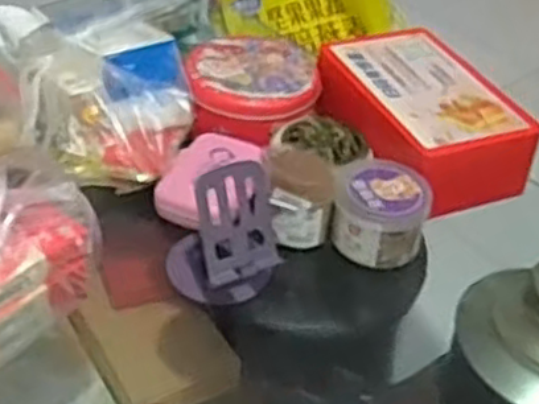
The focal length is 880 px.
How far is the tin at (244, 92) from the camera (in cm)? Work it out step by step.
Opposite edges: (188, 89), (321, 89)
Real size ≈ 13.0 cm
Apparent size = 321 − 188 = 133 px
Distance = focal length × real size / apparent size = 880 × 13.0 / 133 = 86.0 cm
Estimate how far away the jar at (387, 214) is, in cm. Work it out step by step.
Opposite edges: (381, 159), (381, 270)
Real size ≈ 9.4 cm
Apparent size = 270 − 159 = 111 px
Distance = focal length × real size / apparent size = 880 × 9.4 / 111 = 74.5 cm
